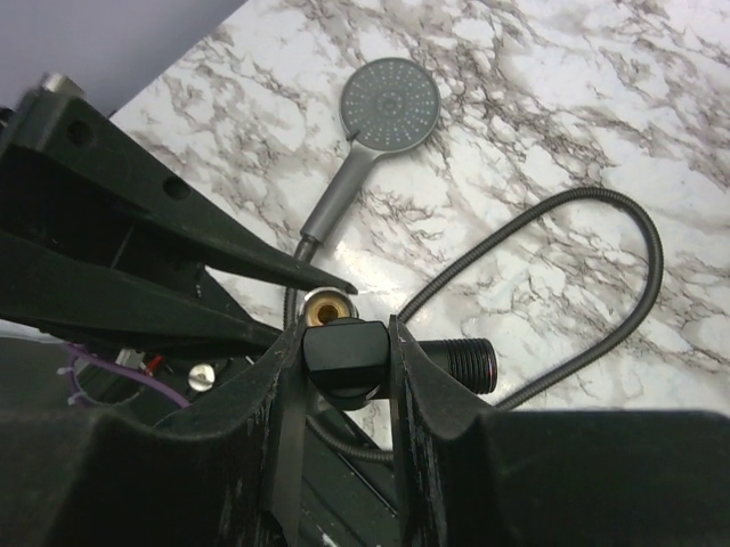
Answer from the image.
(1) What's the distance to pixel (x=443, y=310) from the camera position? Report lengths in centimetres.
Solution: 49.2 cm
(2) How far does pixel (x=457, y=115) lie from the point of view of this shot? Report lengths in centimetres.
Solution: 54.7 cm
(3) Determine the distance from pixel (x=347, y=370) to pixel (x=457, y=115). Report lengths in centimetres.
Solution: 49.3 cm
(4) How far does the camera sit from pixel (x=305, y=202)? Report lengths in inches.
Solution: 20.9 in
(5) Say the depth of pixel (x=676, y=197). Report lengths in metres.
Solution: 0.508 m
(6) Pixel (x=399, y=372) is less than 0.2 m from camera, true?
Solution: yes
